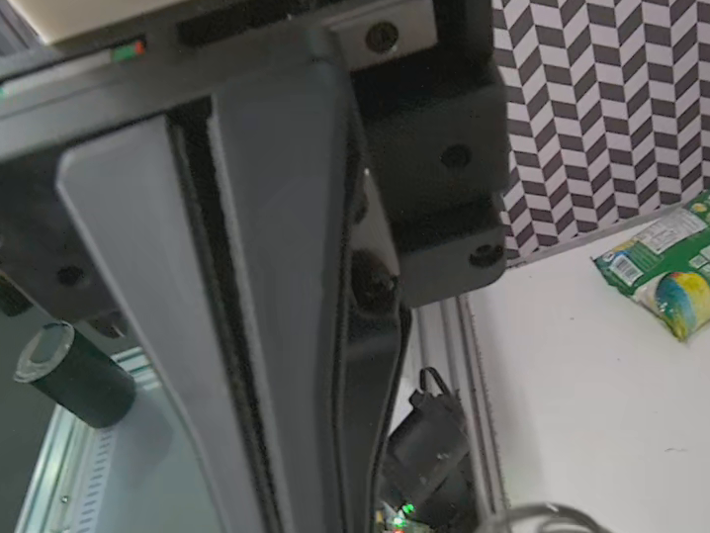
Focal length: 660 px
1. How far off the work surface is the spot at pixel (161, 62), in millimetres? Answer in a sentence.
Measured up from the work surface, the spot at pixel (161, 62) is at 503 mm.
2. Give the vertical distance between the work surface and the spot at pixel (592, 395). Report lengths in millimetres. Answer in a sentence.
Measured up from the work surface, the spot at pixel (592, 395) is at 0 mm.
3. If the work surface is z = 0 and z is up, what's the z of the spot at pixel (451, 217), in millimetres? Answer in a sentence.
The spot at pixel (451, 217) is 445 mm above the work surface.
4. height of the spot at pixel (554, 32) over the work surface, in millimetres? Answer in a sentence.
Relative to the work surface, the height of the spot at pixel (554, 32) is 222 mm.
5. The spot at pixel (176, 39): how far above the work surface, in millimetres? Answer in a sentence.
The spot at pixel (176, 39) is 503 mm above the work surface.
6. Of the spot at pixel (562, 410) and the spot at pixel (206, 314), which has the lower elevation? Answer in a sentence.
The one that's lower is the spot at pixel (562, 410).
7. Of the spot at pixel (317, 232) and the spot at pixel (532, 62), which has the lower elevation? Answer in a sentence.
The one that's lower is the spot at pixel (532, 62).
